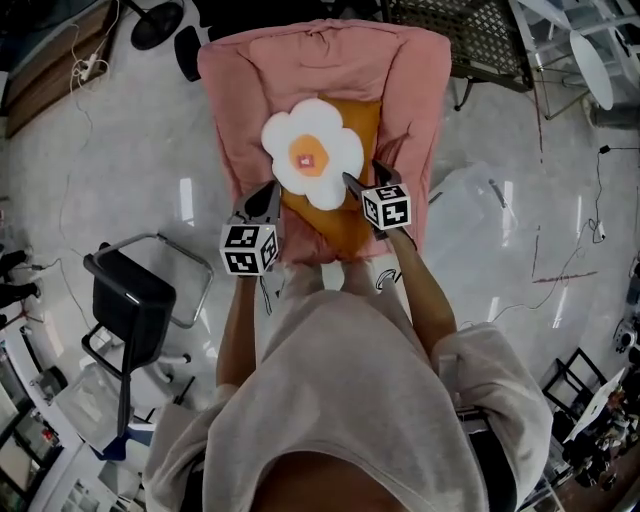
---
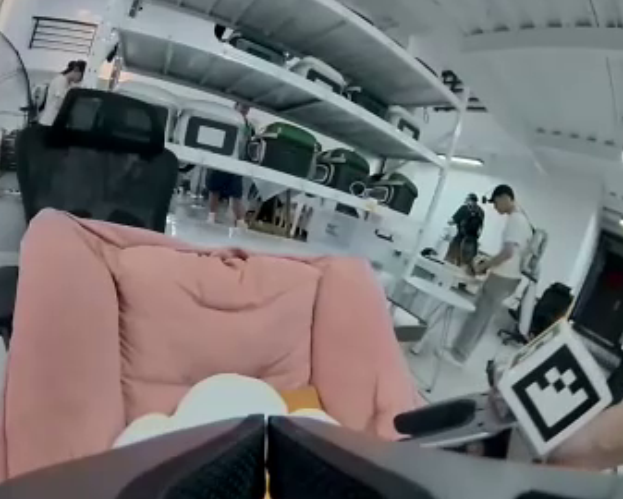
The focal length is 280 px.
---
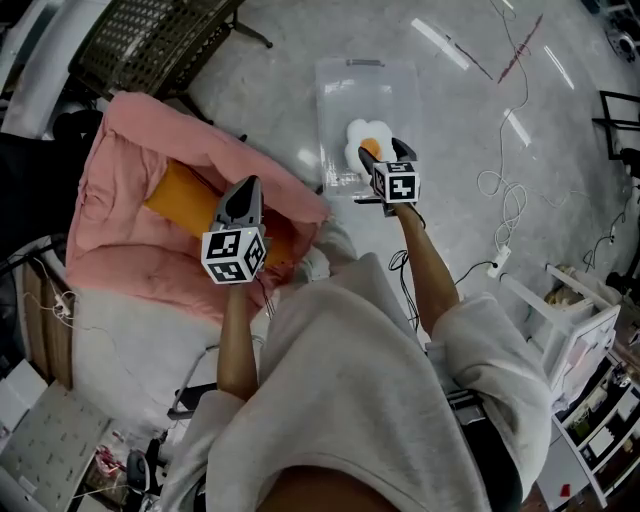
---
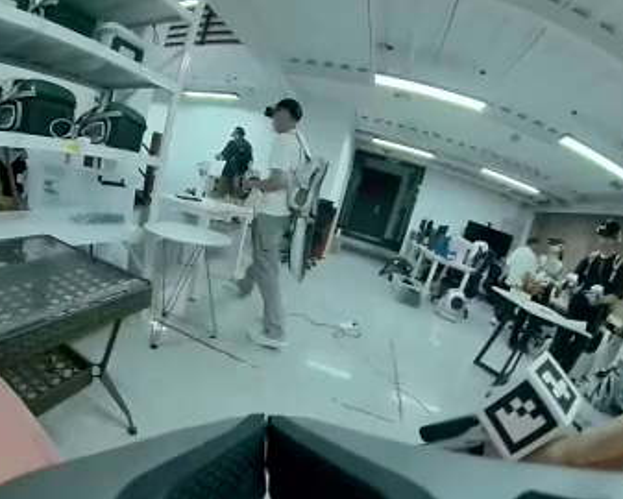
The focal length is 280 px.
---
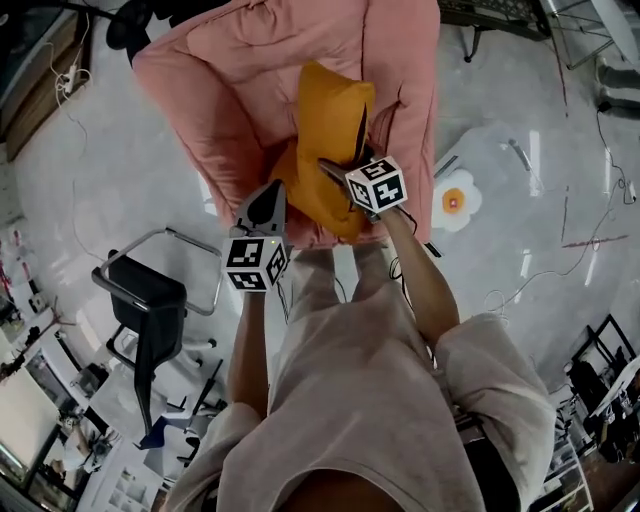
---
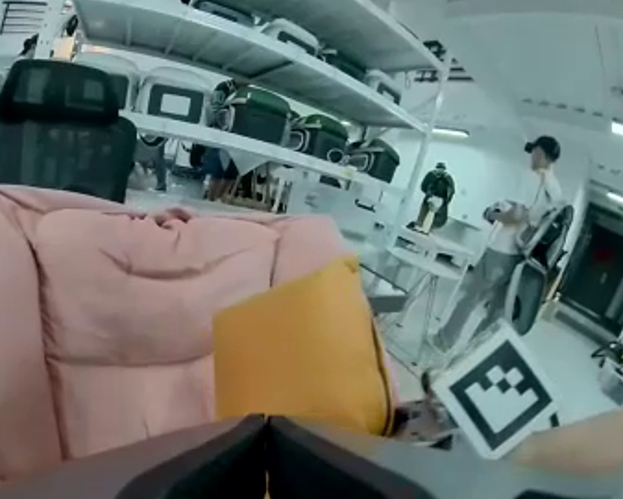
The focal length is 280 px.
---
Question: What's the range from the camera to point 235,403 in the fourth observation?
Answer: 1.20 meters

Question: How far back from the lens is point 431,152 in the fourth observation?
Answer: 5.26 meters

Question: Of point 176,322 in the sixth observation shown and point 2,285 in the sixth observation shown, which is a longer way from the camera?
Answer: Point 176,322 in the sixth observation shown

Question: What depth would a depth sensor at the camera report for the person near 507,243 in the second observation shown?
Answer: 2.18 meters

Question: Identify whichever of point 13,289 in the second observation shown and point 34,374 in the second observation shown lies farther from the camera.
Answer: Point 13,289 in the second observation shown

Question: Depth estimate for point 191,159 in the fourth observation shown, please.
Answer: 4.95 meters

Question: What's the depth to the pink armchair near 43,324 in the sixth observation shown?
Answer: 0.25 meters

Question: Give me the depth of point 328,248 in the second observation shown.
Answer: 2.06 meters

